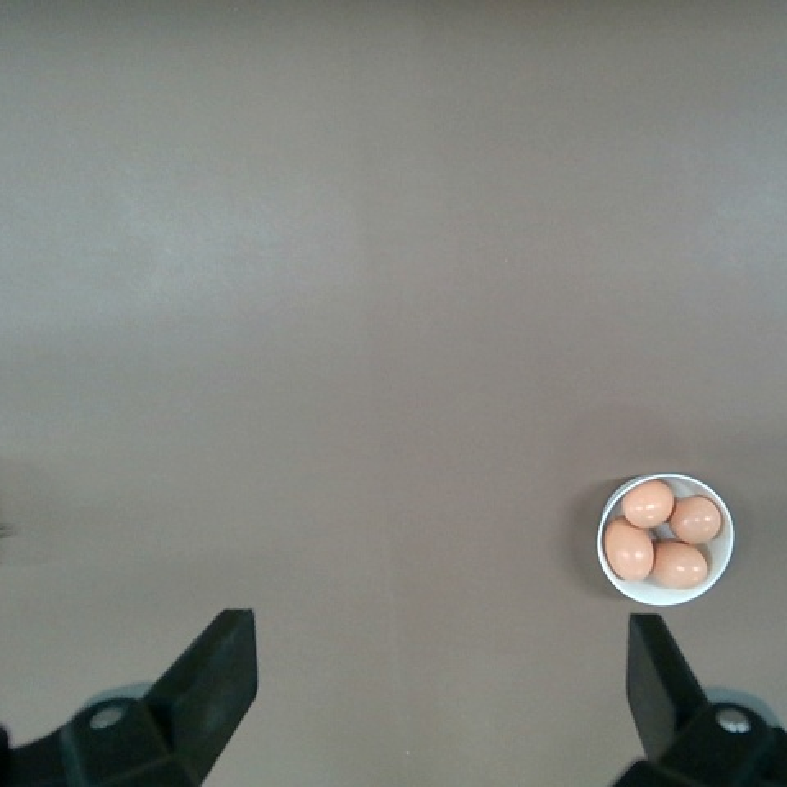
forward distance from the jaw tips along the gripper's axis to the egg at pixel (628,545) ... 37.0 cm.
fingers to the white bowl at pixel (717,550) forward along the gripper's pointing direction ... 37.4 cm.
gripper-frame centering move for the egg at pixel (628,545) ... 13.4 cm to the right and 11.2 cm down.
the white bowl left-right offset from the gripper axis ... 21.3 cm to the right.
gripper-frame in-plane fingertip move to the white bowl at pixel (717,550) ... 21.3 cm to the right and 11.9 cm down.
